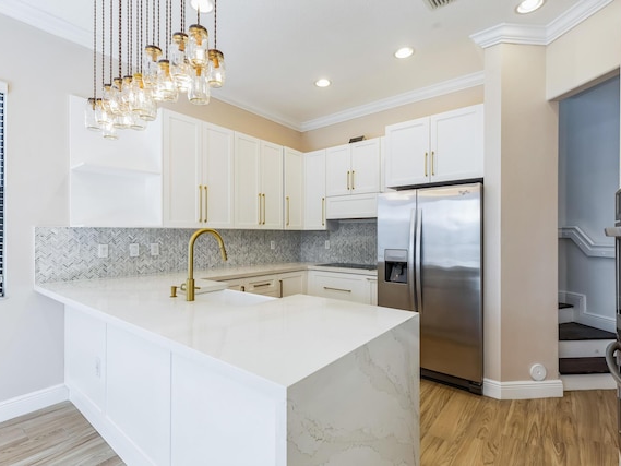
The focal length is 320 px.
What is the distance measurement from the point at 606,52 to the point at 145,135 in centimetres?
347

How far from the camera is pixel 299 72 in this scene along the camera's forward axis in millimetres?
3123

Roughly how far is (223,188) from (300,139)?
190cm

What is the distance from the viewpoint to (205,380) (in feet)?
3.78

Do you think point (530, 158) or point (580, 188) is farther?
point (580, 188)

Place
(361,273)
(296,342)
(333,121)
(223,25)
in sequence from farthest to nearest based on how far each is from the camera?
1. (333,121)
2. (361,273)
3. (223,25)
4. (296,342)

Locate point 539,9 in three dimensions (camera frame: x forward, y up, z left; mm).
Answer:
(2270, 1565, -1598)

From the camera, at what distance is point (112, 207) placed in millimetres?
2638

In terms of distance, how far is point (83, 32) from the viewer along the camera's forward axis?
2.39 m

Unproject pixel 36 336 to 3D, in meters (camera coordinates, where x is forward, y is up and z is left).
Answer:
(2.25, -0.76, 2.01)

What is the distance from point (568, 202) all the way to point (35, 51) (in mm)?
5064

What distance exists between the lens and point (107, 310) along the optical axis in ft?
4.96

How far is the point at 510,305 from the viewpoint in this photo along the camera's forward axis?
2.53 metres

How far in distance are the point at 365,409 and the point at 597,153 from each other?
3.85 metres

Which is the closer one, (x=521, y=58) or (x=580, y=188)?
(x=521, y=58)

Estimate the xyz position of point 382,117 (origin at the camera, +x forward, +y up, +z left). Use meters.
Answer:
(3.89, 1.41, -0.87)

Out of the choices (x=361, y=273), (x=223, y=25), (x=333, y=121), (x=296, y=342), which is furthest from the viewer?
(x=333, y=121)

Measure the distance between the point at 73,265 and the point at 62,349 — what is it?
0.64 metres

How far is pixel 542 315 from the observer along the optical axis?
2532 millimetres

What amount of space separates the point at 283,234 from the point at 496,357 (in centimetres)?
283

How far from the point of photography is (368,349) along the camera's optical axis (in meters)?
1.13

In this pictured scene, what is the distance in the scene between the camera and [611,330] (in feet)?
10.3

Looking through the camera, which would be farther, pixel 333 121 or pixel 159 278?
pixel 333 121
